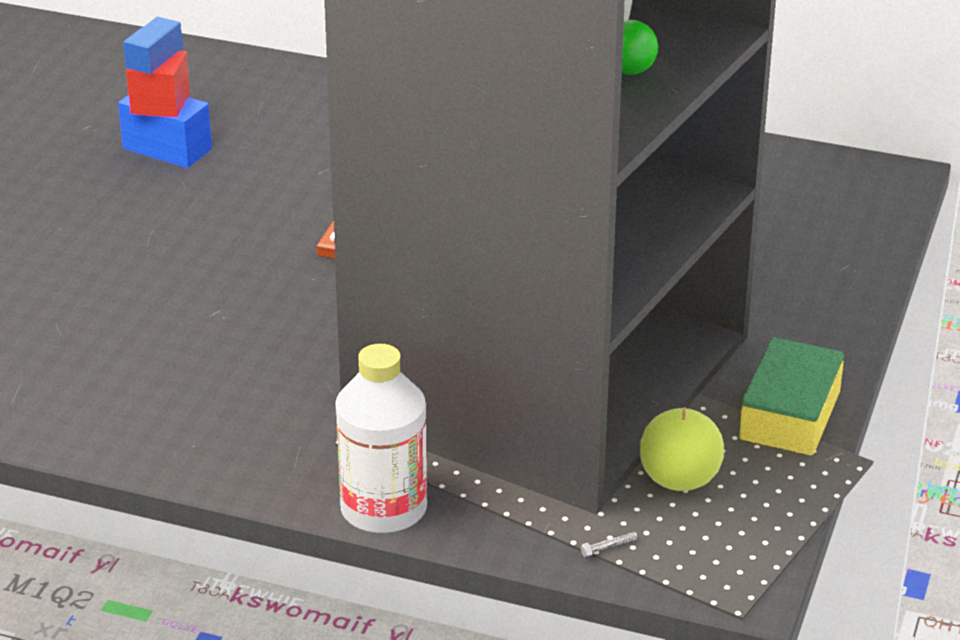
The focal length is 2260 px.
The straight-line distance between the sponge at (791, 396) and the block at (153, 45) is 70 cm.
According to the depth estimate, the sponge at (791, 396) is 178 cm from the camera.
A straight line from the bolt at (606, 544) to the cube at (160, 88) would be 69 cm long.
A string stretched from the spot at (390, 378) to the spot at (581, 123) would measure 25 cm.
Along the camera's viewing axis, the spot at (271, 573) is 277 cm out.
